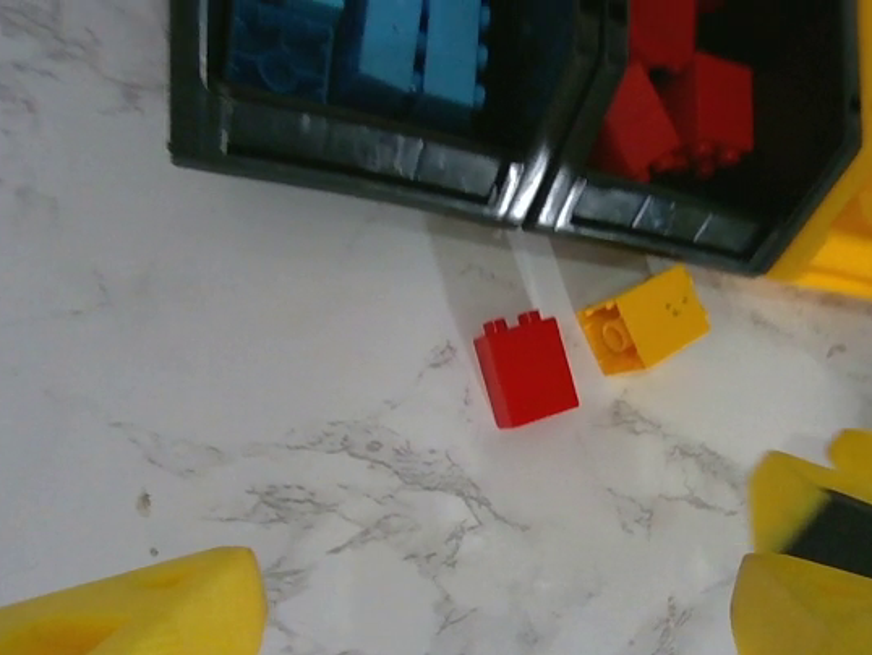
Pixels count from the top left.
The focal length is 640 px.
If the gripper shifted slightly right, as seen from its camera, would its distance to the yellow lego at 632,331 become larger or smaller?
smaller
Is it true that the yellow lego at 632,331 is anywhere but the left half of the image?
yes
